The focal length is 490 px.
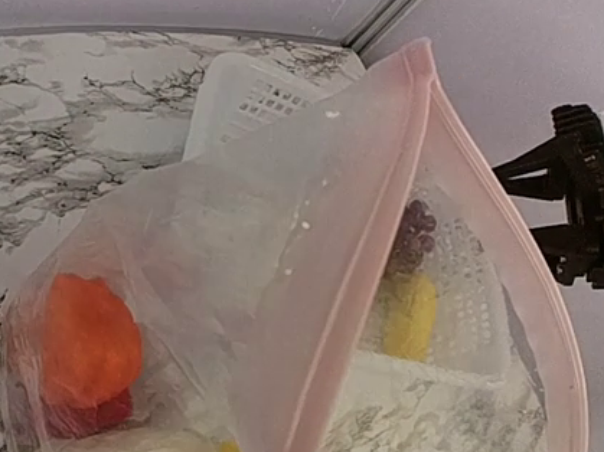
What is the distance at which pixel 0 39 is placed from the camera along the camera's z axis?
0.409 meters

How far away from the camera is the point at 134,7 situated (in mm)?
515

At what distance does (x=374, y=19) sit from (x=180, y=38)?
0.348 meters

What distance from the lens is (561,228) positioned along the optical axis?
11.53 inches

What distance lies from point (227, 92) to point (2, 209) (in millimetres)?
216

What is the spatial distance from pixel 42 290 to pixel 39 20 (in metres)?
0.320

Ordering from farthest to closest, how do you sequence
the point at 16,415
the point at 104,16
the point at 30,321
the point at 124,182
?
the point at 104,16 → the point at 124,182 → the point at 30,321 → the point at 16,415

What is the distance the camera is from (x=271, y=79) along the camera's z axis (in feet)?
1.466

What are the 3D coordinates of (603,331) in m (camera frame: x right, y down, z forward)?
(0.432, 0.141, 0.593)

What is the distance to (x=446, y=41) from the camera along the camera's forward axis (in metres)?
0.700

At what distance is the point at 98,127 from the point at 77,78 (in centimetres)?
6.6

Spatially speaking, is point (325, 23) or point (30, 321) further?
point (325, 23)

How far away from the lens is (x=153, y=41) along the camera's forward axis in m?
0.525

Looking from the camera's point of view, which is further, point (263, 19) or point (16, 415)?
point (263, 19)

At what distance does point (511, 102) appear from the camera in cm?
64.6

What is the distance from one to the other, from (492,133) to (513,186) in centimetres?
35.4

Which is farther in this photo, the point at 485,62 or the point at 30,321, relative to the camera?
the point at 485,62

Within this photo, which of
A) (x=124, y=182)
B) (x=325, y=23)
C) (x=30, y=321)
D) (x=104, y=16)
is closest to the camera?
(x=30, y=321)

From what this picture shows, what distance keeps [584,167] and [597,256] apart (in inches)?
2.89

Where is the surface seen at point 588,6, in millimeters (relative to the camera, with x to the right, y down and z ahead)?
(383, -302, 534)

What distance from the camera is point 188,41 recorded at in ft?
1.830

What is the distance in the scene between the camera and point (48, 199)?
1.209 ft

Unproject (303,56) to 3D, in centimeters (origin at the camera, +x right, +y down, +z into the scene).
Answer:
(0.3, -24.6, 68.1)
